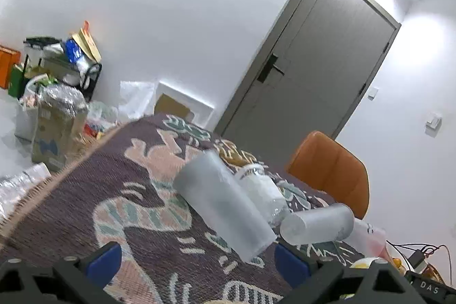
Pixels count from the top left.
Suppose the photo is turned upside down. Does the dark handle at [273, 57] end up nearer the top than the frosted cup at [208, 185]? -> No.
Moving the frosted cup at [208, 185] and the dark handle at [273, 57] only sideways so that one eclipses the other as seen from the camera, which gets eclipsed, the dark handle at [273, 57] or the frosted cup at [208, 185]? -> The dark handle.
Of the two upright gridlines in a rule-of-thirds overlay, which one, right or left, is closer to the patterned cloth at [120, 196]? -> Left.
